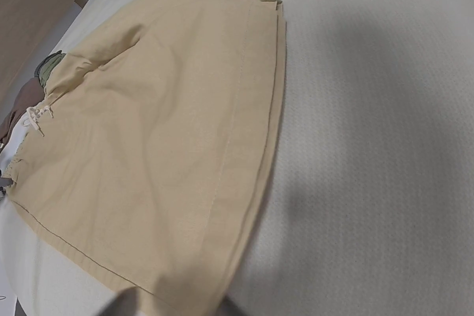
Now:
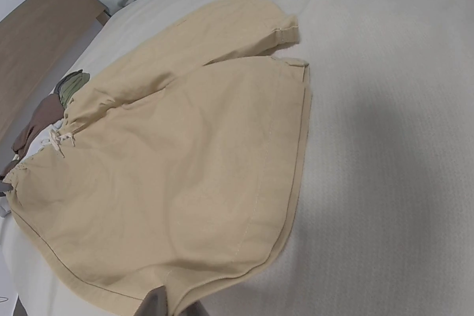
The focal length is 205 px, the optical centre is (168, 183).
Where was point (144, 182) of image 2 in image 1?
[117, 134]
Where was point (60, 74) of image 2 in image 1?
[40, 59]
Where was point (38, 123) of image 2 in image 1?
[20, 107]
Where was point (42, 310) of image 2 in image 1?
[29, 291]
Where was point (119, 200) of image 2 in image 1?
[94, 158]
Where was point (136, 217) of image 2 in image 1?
[110, 171]
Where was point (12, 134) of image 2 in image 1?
out of view
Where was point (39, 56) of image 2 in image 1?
[18, 44]
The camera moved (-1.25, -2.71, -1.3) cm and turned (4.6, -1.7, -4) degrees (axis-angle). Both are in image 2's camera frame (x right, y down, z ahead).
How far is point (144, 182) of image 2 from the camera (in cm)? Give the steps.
Same point in image 1: (117, 134)
Lens distortion: small
Corrected for the turn = (117, 134) rotated by (-4.6, 1.7, 4) degrees = (127, 148)
Shift in y = 148 − 182 = -34 px
Pixels from centre = 148 − 183 = -35 px
Depth = (focal length × move down − pixels from centre × move ahead) / shift = (205 × (-2.71) − (-35) × (-1.3)) / (-34) = (-555.55 − 45.5) / (-34) = -601.05 / (-34) = 17.7 cm
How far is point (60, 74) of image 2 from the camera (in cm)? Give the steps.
Same point in image 1: (40, 59)
Lens distortion: too large to triangulate
Depth ≈ 98.7 cm
